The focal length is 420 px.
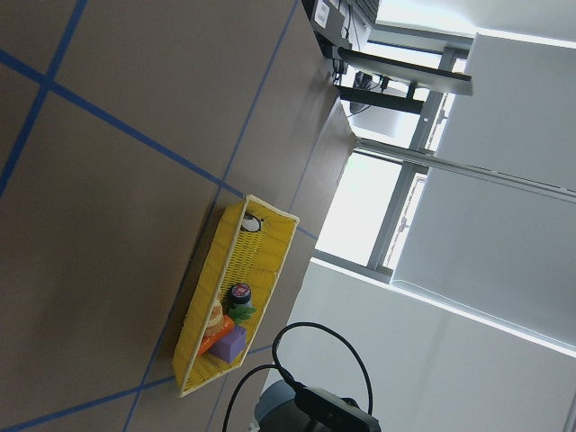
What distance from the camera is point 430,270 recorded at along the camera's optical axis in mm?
2561

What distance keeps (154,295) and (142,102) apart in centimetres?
32.5

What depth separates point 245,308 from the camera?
36.84 inches

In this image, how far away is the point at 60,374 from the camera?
1.834ft

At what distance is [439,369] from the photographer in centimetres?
238.8

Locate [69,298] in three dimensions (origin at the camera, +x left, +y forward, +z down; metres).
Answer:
(0.278, 0.532, 0.103)

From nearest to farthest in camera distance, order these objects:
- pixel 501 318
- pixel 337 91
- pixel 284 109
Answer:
pixel 284 109 → pixel 337 91 → pixel 501 318

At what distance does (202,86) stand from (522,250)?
2.345 metres

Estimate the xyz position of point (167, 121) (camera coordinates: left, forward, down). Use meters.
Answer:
(0.171, 0.593, -0.136)

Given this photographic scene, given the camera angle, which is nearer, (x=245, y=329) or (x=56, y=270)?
(x=56, y=270)

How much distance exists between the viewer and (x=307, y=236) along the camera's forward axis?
1387 millimetres

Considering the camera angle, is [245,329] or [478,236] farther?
[478,236]

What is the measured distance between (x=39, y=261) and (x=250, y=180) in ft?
1.561

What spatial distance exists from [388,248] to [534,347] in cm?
100.0

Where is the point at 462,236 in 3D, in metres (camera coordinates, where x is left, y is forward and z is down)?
(-1.055, 2.533, 0.112)

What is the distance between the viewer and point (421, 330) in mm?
2454

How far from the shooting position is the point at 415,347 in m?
2.449

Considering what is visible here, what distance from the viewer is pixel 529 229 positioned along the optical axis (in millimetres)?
2414

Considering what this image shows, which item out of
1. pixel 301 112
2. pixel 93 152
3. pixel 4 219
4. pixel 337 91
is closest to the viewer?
pixel 4 219

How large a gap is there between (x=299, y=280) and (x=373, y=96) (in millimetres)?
658

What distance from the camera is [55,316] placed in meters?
0.519

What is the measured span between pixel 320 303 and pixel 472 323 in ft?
2.936
